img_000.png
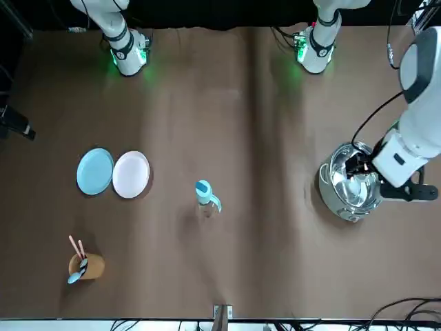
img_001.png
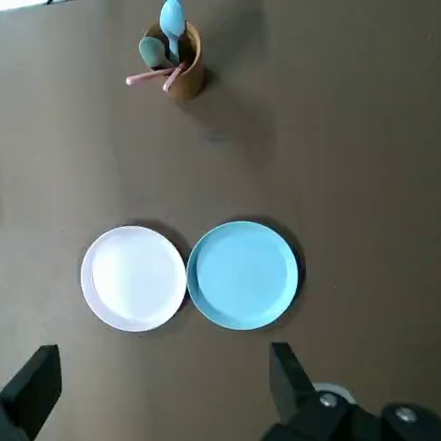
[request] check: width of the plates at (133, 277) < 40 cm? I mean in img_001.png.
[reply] Yes.
